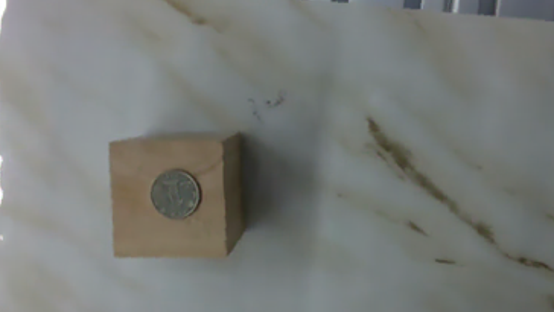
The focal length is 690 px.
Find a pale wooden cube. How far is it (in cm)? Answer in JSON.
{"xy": [151, 235], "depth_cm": 34.6}
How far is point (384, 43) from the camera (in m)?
0.383
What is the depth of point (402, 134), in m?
0.386
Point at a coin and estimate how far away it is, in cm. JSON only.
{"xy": [175, 192], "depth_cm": 34.1}
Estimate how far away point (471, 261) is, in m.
0.386
